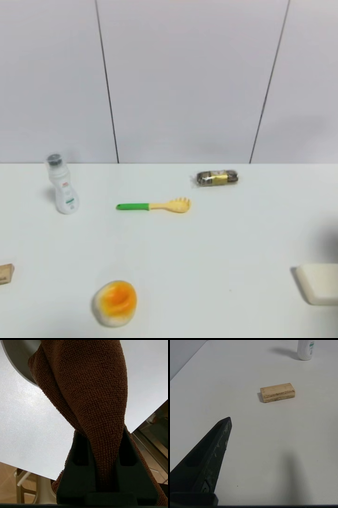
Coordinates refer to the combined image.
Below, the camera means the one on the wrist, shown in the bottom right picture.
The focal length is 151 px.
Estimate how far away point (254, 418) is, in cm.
30.1
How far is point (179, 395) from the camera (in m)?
0.367
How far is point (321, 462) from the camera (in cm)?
23.1
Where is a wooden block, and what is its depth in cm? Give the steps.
Location: (277, 392)
Endpoints: (261, 395), (294, 389)
Apparent span = √((294 - 261)² + (395 - 389)²) = 34 px
Real span ≈ 7.4 cm
Depth = focal length × real span / apparent span = 151 × 7.4 / 34 = 32.9 cm
